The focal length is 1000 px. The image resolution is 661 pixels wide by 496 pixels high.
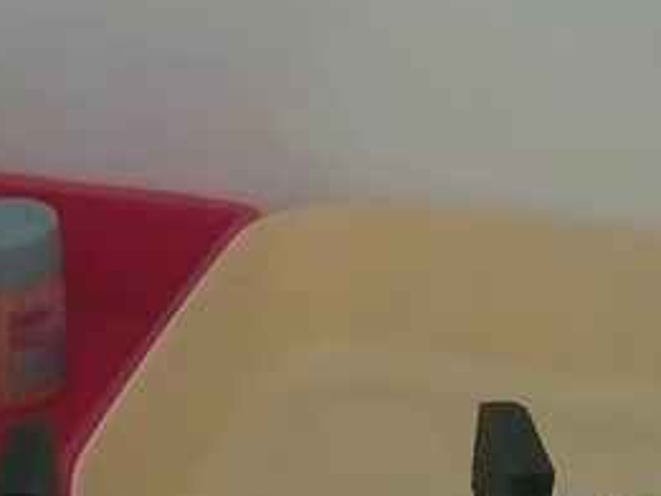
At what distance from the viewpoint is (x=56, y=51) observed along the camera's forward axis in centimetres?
46.6

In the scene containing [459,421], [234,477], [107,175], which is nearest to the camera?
[234,477]

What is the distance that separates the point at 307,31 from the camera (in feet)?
1.43

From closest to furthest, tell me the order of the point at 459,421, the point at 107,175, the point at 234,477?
the point at 234,477
the point at 459,421
the point at 107,175

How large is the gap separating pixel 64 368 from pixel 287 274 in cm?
10.5

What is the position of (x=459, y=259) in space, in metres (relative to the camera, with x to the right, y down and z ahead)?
(0.055, 0.005, 0.439)

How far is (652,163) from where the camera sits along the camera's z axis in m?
0.42

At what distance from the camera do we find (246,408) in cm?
41.5

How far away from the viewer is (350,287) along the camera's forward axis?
45.2 centimetres

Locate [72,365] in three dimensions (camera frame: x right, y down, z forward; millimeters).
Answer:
(-117, 53, 443)

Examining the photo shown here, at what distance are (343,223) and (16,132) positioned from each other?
0.578 feet

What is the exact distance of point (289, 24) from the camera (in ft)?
1.43

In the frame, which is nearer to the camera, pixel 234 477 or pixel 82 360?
pixel 234 477

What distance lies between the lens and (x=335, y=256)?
1.463 feet

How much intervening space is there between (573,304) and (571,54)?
0.347 ft

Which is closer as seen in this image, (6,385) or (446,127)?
(6,385)

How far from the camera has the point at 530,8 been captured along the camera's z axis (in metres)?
0.41

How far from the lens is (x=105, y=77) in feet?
1.53

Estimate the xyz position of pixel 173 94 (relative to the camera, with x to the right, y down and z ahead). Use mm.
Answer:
(-74, -72, 462)

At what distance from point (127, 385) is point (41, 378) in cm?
12.4

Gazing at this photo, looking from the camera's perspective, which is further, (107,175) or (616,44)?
(107,175)

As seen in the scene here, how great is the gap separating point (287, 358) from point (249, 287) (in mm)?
47

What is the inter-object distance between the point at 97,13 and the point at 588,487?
29.4cm
